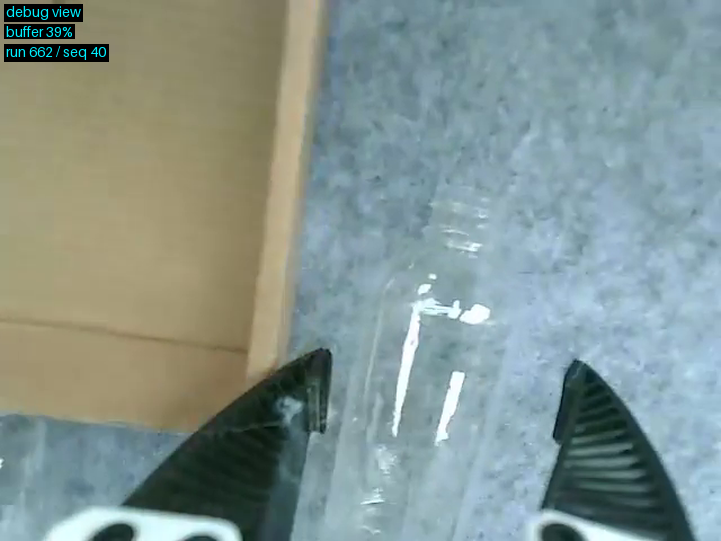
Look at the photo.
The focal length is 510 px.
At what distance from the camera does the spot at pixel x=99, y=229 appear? 14.8 centimeters
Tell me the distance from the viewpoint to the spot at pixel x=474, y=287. 15.1 centimeters
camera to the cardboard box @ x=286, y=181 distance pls 10.3 centimeters
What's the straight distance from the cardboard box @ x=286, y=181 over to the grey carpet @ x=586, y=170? 8.6 centimeters
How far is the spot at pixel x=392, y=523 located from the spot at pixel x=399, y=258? 9.4 centimeters
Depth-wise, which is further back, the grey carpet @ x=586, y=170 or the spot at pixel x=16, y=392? the grey carpet @ x=586, y=170
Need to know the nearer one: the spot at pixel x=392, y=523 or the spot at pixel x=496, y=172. the spot at pixel x=496, y=172
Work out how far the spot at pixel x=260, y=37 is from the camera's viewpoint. 13.3 centimeters
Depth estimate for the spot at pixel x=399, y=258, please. 14.9 centimeters
